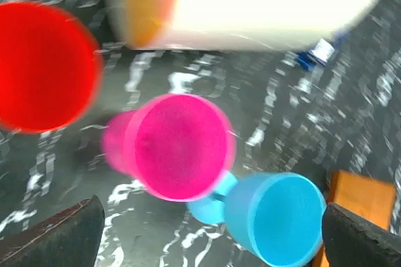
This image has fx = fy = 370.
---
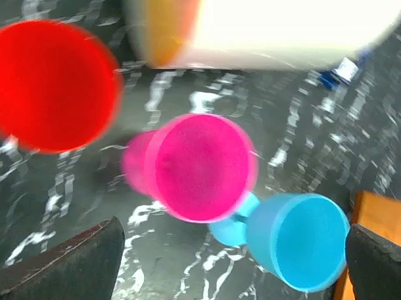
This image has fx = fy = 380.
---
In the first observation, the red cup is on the left.
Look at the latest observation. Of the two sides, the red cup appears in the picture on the left.
